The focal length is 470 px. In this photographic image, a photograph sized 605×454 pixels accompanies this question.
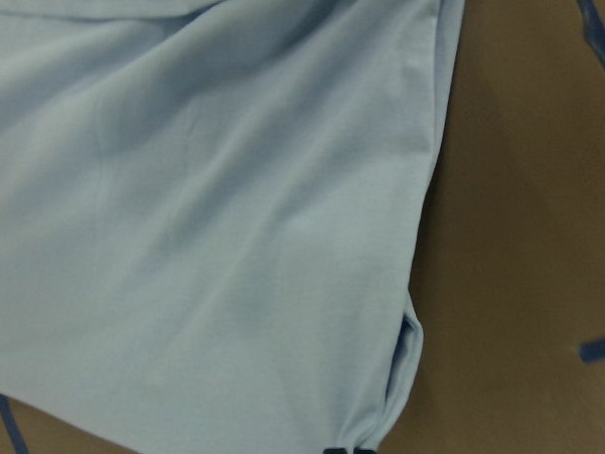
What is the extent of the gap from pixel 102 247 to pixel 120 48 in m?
0.117

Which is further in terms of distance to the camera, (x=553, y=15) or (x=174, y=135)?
(x=174, y=135)

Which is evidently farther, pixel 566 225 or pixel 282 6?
pixel 282 6

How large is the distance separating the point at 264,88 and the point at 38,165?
0.148 metres

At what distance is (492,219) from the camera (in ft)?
0.755

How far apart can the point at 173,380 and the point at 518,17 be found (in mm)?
257

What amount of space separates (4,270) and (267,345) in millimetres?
185

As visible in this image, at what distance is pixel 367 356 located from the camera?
190 millimetres

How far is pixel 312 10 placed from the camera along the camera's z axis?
9.52 inches

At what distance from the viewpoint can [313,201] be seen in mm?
235

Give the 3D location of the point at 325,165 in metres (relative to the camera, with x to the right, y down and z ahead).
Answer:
(0.012, -0.031, 0.235)

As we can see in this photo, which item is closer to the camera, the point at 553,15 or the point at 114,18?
the point at 553,15

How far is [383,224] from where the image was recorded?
0.216m

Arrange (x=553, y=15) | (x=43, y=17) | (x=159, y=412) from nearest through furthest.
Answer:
1. (x=553, y=15)
2. (x=159, y=412)
3. (x=43, y=17)

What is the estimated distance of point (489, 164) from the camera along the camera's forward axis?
9.02 inches

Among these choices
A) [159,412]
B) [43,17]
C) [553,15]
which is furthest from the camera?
[43,17]

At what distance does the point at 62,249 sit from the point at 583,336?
29.2 centimetres

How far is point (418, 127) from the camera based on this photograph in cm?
22.7

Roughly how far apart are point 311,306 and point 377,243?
0.044 metres

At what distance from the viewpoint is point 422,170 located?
0.726 ft

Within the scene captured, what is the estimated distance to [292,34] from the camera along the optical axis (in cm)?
24.7

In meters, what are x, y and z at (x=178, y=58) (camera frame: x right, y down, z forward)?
(-0.069, -0.093, 0.259)

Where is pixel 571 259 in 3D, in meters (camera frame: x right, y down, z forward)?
(0.130, 0.016, 0.222)
